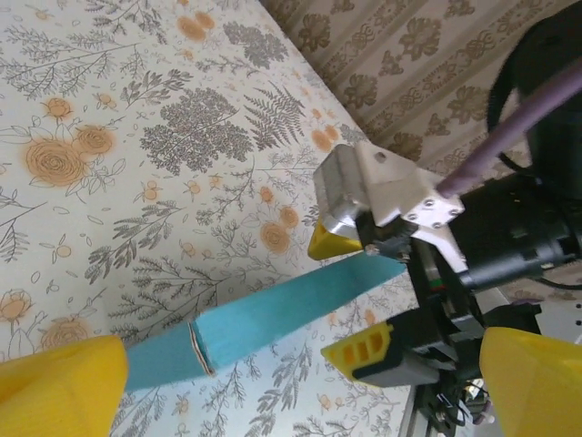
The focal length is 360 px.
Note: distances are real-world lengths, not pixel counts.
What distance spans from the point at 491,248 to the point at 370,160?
0.274 feet

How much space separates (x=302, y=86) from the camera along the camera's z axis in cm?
59.2

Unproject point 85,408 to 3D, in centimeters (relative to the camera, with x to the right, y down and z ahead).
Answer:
(-4.7, 4.2, 7.8)

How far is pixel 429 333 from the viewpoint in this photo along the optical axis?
6.97 inches

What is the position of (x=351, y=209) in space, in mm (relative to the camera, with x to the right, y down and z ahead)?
(25, -4, 156)

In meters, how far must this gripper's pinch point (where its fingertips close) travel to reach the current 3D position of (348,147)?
0.108

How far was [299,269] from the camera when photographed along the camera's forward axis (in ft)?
1.342

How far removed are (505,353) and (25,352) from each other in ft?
0.884

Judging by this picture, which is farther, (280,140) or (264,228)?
(280,140)

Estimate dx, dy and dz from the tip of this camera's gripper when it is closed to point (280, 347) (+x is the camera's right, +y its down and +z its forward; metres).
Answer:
(-0.015, 0.092, 0.254)

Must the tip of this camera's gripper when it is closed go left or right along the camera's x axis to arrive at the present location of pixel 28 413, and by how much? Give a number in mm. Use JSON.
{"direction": "left", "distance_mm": 49}

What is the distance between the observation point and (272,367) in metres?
0.332

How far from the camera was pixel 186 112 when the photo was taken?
403mm

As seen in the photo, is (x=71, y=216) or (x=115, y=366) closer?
(x=115, y=366)

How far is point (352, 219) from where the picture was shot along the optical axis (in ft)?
0.526

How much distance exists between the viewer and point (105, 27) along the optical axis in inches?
15.02

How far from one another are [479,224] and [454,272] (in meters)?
0.030

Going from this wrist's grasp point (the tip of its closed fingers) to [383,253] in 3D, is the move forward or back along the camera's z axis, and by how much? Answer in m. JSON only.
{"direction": "forward", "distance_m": 0.081}

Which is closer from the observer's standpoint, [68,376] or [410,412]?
[68,376]

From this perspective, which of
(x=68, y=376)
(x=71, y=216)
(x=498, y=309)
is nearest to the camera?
(x=68, y=376)

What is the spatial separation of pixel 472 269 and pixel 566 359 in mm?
128

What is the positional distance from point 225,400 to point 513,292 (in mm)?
662

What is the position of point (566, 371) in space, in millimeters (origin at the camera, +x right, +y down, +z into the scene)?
(52, 29, 67)

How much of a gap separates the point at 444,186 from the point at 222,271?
0.241 m

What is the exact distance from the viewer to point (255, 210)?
405mm

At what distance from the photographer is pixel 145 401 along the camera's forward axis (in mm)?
255

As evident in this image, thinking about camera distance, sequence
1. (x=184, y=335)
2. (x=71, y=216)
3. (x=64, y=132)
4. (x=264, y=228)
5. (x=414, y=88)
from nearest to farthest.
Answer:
(x=184, y=335), (x=71, y=216), (x=64, y=132), (x=264, y=228), (x=414, y=88)
